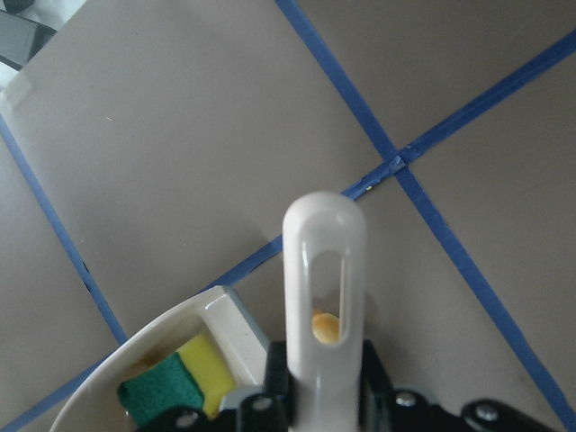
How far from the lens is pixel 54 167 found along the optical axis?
0.338 meters

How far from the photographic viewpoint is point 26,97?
1.123 feet

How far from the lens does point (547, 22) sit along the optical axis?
229mm

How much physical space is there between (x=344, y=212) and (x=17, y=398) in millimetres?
384

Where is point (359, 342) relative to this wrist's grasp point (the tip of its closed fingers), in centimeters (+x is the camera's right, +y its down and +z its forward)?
(1.1, -1.7, -2.3)

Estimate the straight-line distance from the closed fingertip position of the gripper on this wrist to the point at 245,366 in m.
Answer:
0.104

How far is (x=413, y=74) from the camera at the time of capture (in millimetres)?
252

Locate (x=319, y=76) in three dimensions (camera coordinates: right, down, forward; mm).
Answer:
(19, -91, 269)

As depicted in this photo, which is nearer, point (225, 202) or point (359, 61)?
point (359, 61)

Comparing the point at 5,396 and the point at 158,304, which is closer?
the point at 158,304

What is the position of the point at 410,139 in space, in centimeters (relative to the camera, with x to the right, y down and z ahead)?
(7.4, -4.8, 25.5)

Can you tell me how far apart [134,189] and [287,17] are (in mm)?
165

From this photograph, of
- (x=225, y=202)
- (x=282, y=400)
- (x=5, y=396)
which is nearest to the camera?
(x=282, y=400)

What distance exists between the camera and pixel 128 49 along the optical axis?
310 millimetres

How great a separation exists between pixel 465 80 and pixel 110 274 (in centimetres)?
28.6

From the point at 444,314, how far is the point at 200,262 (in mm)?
168

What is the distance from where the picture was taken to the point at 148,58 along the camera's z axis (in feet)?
1.003

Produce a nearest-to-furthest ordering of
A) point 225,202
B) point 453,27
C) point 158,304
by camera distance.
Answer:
point 453,27
point 225,202
point 158,304

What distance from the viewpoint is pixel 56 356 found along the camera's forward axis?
0.350 m

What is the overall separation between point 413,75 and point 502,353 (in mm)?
174

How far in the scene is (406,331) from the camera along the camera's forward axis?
262 mm

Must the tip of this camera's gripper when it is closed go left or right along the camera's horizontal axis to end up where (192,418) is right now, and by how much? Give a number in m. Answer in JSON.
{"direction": "left", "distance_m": 0.037}

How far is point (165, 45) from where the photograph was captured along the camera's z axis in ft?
0.988

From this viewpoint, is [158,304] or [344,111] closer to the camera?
[344,111]

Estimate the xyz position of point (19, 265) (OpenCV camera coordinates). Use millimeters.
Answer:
(-231, 41, 356)

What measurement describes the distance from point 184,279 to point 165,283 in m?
0.017

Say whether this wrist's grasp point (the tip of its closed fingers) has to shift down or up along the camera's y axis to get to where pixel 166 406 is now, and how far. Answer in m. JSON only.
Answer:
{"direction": "down", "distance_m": 0.057}
